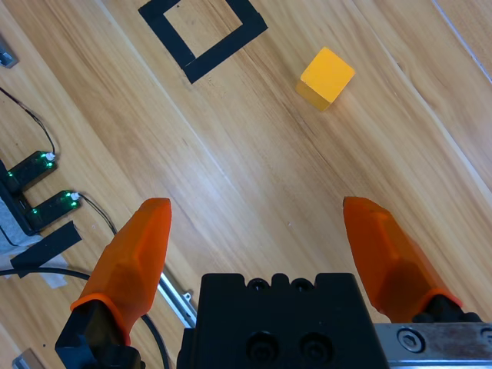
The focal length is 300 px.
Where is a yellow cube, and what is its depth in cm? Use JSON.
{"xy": [328, 73], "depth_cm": 28.2}
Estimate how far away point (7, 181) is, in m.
0.324
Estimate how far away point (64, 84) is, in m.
0.337
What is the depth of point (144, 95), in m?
0.333
